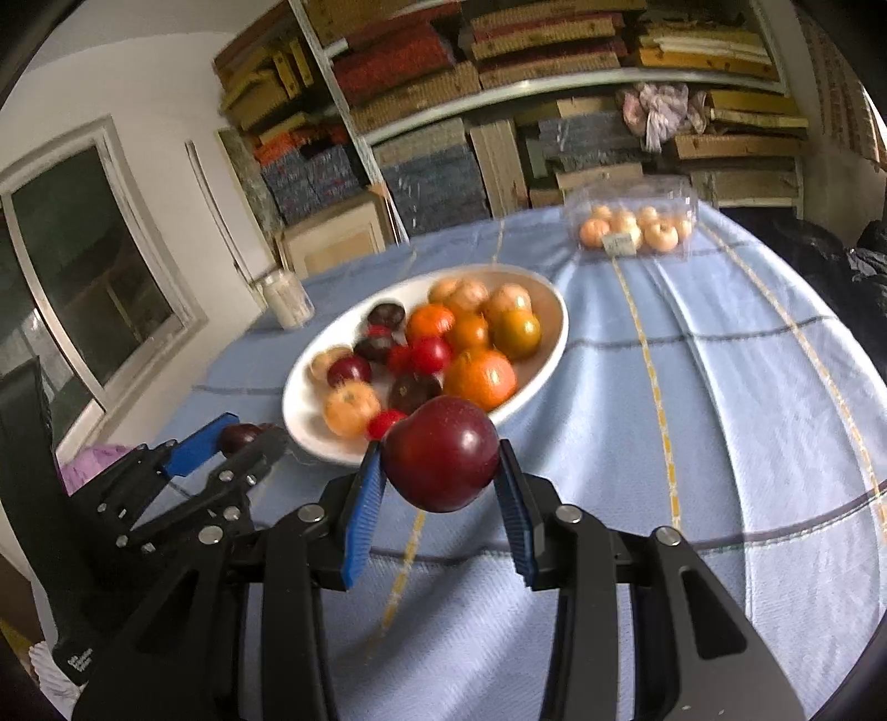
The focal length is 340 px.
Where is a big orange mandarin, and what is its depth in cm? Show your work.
Pixel: (432, 319)
Opposite edges: (406, 326), (454, 315)
Span in pixels = √((454 − 406)² + (326 − 315)²) = 49 px
True span ≈ 4.3 cm
Depth = focal length × true span / span in pixels = 340 × 4.3 / 49 = 29.8 cm
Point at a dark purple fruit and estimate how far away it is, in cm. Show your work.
Pixel: (414, 389)
Opposite edges: (388, 405), (433, 376)
Span in pixels = √((433 − 388)² + (405 − 376)²) = 54 px
True span ≈ 4.0 cm
Depth = focal length × true span / span in pixels = 340 × 4.0 / 54 = 25.2 cm
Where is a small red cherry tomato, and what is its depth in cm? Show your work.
Pixel: (432, 354)
Opposite edges: (412, 356), (451, 354)
Span in pixels = √((451 − 412)² + (356 − 354)²) = 39 px
True span ≈ 3.0 cm
Depth = focal length × true span / span in pixels = 340 × 3.0 / 39 = 26.2 cm
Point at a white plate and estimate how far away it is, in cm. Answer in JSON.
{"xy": [303, 394], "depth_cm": 30.9}
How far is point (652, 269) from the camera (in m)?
0.312
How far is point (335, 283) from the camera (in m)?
0.645
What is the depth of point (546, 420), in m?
0.222
